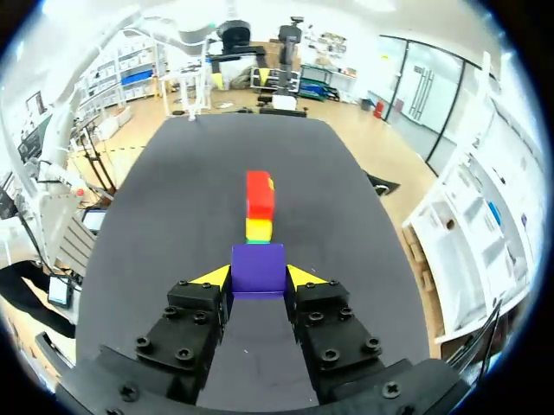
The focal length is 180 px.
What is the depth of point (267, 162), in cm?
45.8
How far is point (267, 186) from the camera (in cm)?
23.4
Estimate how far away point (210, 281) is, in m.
0.09
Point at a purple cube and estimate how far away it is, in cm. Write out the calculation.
Location: (257, 267)
Endpoints: (231, 271), (286, 271)
Apparent size = 286 - 231 = 55 px
Real size ~ 3.3 cm
Depth = focal length * real size / apparent size = 180 * 3.3 / 55 = 10.8 cm
